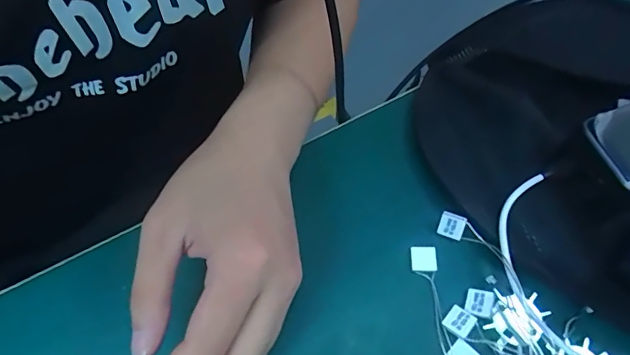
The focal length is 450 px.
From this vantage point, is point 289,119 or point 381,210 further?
point 381,210

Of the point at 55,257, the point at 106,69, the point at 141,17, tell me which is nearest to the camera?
the point at 141,17

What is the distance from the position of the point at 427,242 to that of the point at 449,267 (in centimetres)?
2.1

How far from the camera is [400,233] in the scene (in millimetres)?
308

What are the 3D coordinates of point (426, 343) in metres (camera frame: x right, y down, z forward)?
(0.066, 0.098, 0.269)

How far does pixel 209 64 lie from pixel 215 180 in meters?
0.220

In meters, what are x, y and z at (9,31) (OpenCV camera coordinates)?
(-0.149, -0.071, 0.221)

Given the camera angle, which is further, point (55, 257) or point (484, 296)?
point (55, 257)

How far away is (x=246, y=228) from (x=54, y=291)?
0.154 metres

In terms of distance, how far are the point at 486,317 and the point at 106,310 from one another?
23.2 centimetres

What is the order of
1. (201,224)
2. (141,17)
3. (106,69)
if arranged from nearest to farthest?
(201,224), (141,17), (106,69)

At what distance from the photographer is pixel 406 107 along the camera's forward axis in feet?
1.105

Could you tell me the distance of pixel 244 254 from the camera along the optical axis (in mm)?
204

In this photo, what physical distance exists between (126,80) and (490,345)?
278 millimetres

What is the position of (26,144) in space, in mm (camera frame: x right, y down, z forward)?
(-257, -30, 404)

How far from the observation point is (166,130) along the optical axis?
16.81 inches

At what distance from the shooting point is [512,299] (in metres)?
0.273

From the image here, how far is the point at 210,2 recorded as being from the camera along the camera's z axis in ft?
0.917

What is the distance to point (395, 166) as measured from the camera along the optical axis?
324 mm

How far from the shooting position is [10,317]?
0.270 metres

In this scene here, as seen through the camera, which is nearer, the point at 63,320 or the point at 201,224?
the point at 201,224

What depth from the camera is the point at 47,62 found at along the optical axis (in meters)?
0.253

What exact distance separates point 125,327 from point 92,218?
0.171 metres
